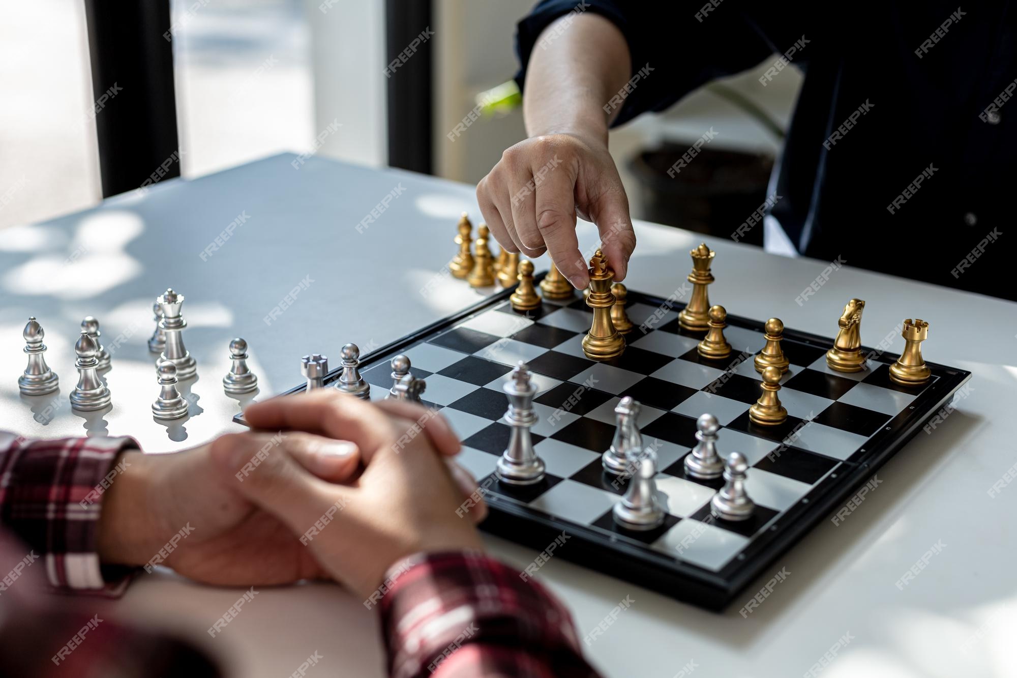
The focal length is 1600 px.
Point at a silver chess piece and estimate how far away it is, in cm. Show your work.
Pixel: (519, 437)
Edge pixels: (519, 360), (519, 483)
Size in pixels = 483 - 360 = 123 px
Physical size ≈ 6.3 cm
Distance from the camera = focal length · physical size / size in pixels = 1600 · 6.3 / 123 = 82.0 cm
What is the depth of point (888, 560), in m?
0.792
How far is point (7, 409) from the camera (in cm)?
91.9
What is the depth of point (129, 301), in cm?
107.2
